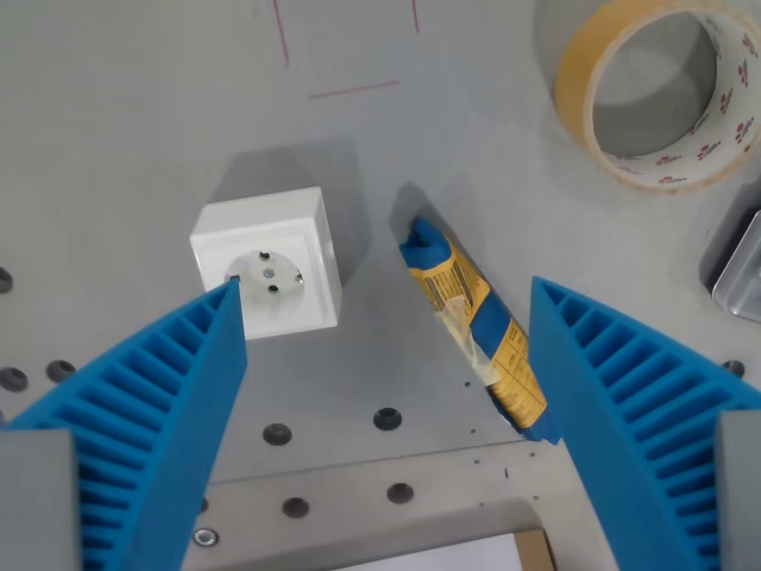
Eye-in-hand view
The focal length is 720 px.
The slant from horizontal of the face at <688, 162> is 90°.
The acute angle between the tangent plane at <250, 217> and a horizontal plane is 89°.
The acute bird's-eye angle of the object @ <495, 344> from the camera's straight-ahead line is 28°.
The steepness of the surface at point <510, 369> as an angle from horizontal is 42°.
